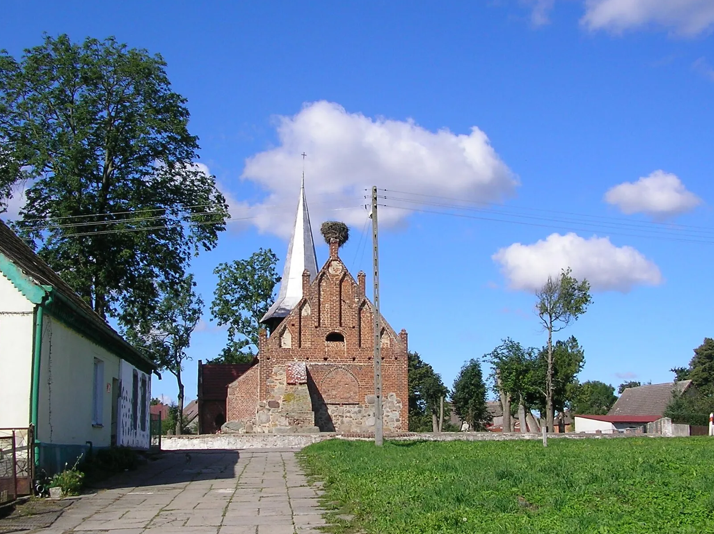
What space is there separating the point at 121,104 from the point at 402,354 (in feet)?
59.9

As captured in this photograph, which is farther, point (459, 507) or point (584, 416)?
point (584, 416)

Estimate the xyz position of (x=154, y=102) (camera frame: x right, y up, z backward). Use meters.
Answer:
(-8.27, 6.72, -33.75)

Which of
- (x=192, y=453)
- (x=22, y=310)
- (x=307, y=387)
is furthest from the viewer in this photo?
(x=307, y=387)

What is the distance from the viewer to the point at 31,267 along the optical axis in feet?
50.0

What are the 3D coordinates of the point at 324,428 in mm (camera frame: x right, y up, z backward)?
(-1663, -8199, -41137)

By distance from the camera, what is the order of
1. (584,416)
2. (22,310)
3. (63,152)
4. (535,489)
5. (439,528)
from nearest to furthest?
(439,528) → (535,489) → (22,310) → (63,152) → (584,416)

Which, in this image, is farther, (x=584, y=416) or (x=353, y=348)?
(x=584, y=416)

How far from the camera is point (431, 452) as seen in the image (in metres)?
19.9

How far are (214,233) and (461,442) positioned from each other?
1487cm

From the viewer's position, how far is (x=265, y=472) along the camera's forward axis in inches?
682

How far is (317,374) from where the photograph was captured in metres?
41.5

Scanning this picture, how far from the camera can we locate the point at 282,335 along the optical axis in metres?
41.7

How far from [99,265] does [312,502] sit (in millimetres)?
23035

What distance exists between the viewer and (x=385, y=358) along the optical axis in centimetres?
4146

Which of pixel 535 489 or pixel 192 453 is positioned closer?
pixel 535 489

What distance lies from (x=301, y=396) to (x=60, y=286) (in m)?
21.1

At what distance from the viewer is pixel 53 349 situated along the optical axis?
46.3ft

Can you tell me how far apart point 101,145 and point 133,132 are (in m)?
1.36

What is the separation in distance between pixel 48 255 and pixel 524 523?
91.3 ft

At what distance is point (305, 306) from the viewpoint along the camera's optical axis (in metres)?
42.4

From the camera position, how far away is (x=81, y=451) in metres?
15.6

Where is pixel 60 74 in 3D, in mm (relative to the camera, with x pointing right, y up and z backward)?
(-11717, 7577, -32669)
